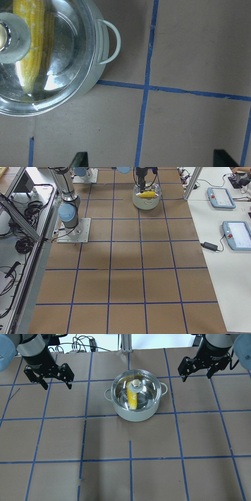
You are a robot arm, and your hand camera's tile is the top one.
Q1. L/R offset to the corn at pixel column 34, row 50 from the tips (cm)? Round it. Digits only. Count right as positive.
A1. -19

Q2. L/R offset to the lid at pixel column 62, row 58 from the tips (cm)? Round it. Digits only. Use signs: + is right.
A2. -16

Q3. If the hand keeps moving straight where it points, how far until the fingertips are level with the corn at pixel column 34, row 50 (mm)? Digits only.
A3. 217

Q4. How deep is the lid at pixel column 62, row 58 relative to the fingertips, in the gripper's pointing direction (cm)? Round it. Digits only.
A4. 26

